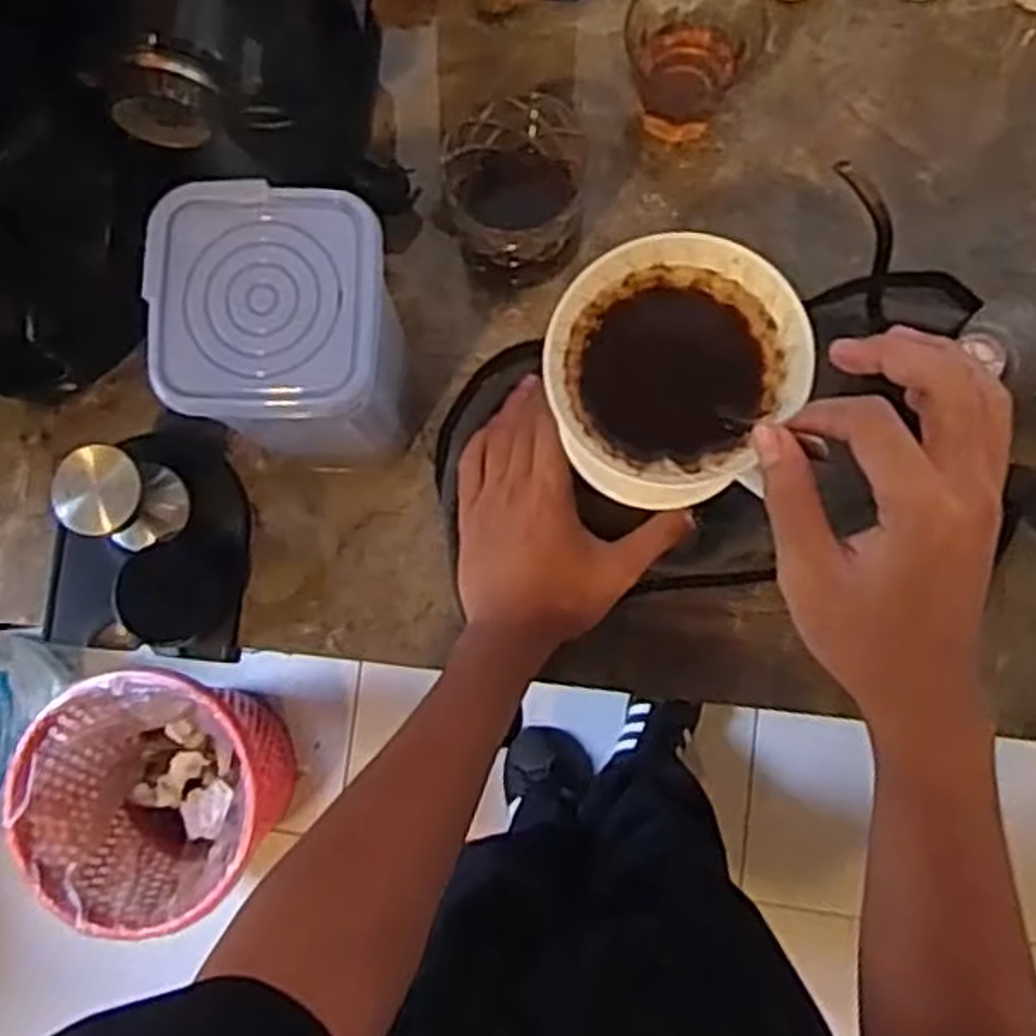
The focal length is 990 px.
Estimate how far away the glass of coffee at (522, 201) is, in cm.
59.9
